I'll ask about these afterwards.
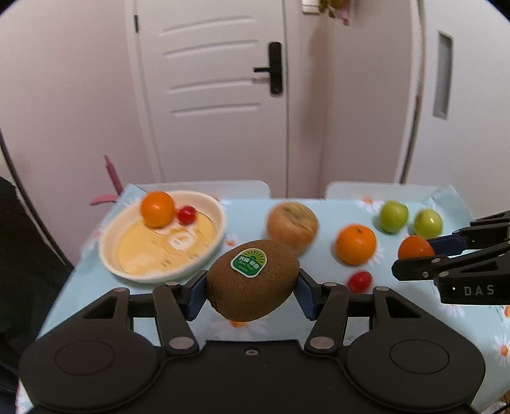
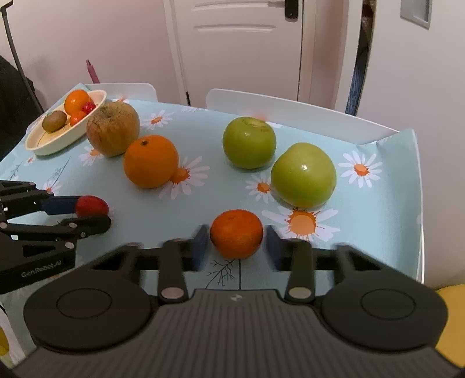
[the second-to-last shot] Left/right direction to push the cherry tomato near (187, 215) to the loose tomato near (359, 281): right.
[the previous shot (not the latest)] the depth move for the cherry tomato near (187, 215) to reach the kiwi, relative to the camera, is closer
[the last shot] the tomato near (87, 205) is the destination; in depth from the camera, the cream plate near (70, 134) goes closer
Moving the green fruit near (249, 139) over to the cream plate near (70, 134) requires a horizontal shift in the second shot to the left.
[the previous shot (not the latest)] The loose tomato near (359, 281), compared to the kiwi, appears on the right side in the image.
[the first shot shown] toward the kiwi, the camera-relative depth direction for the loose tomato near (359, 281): closer
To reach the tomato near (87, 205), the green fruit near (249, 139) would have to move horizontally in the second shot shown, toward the left.
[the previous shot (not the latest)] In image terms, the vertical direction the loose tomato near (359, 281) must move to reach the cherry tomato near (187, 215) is up.
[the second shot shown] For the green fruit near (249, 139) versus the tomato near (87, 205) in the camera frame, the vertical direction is up.
